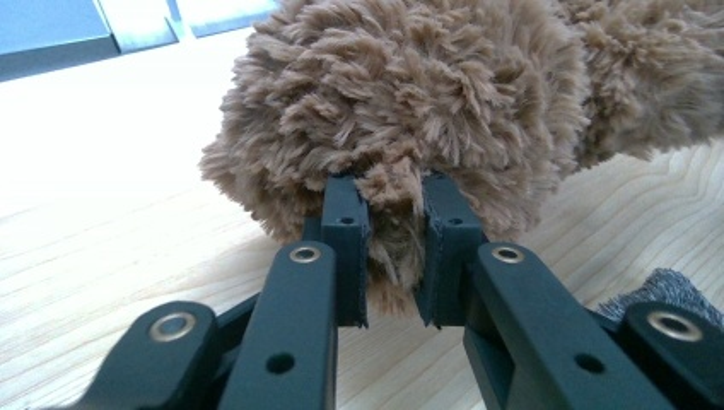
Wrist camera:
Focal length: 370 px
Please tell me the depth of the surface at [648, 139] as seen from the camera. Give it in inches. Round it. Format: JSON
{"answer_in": 6}
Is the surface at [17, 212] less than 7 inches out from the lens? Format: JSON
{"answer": false}
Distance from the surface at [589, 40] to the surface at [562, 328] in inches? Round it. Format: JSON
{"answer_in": 5}
